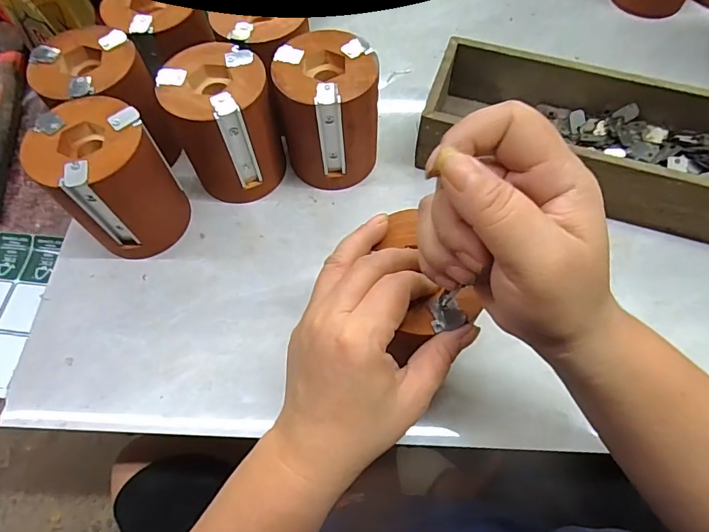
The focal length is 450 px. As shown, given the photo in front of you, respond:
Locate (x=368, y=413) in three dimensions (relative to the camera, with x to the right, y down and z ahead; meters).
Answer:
(0.007, 0.069, 0.210)

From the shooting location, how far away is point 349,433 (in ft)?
0.686

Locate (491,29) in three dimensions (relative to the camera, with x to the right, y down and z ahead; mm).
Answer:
(152, -262, 497)

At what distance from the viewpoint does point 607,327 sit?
0.606 ft

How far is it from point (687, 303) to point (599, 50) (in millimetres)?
286

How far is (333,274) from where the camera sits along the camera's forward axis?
237 millimetres

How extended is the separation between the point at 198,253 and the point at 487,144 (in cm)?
27.5

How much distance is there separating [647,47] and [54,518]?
49.64 inches

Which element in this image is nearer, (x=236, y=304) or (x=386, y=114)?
(x=236, y=304)

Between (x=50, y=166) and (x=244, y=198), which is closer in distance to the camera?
(x=50, y=166)

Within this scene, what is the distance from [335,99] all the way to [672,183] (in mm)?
254

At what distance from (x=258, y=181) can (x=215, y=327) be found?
0.418 ft

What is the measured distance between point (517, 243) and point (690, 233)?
0.300 meters

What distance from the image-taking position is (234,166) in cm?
36.3

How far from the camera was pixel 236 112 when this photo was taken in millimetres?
316

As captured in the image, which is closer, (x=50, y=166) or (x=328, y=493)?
(x=328, y=493)

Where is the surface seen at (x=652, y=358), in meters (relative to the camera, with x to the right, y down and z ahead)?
(0.127, 0.039, 0.192)

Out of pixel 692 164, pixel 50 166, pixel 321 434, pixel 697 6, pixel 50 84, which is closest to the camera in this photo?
pixel 321 434

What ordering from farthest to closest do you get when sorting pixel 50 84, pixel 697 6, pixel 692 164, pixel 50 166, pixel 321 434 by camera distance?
1. pixel 697 6
2. pixel 692 164
3. pixel 50 84
4. pixel 50 166
5. pixel 321 434

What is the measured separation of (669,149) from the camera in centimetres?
39.1

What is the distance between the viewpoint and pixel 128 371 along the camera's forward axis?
332 mm

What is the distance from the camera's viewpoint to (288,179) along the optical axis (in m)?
0.411

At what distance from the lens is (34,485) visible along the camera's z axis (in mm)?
936
